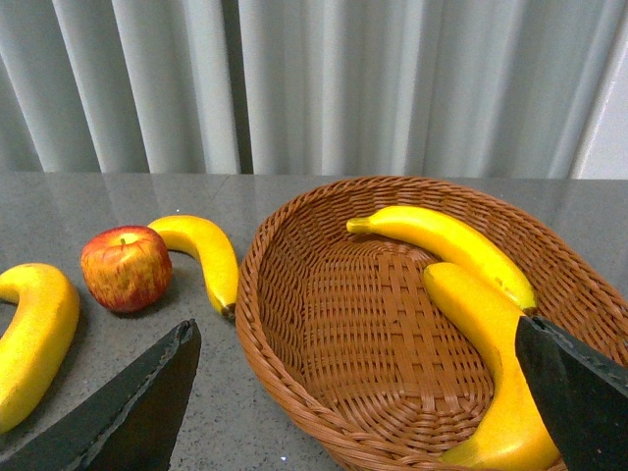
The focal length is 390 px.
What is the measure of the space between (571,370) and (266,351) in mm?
159

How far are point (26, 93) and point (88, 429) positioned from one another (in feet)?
2.353

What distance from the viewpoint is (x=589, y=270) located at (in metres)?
0.284

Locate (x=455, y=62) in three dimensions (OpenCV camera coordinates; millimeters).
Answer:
(211, -267, 581)

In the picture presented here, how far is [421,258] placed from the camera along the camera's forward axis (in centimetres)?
39.6

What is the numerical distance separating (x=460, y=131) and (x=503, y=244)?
12.84 inches

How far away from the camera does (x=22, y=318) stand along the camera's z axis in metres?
0.283

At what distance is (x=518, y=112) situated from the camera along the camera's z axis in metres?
0.605

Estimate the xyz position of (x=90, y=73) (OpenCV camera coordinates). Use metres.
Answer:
(-0.338, -0.252, 0.583)

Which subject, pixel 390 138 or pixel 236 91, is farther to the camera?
pixel 390 138

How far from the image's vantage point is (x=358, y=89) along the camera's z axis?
23.84 inches

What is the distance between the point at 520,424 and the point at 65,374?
0.303 metres

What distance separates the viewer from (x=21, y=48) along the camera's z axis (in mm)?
566

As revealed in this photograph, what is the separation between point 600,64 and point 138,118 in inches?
27.01

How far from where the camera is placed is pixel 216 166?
0.662 m

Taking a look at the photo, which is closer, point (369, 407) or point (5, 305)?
point (369, 407)

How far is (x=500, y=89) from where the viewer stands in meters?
0.582

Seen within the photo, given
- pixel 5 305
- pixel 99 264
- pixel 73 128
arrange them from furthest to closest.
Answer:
pixel 73 128, pixel 5 305, pixel 99 264

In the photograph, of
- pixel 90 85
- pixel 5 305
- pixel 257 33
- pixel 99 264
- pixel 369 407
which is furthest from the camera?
pixel 90 85

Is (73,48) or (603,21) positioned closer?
(603,21)

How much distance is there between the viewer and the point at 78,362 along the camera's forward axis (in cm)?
29.6

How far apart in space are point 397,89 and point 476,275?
1.209ft

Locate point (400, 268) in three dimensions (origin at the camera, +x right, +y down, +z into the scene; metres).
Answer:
(0.085, 0.028, 0.385)
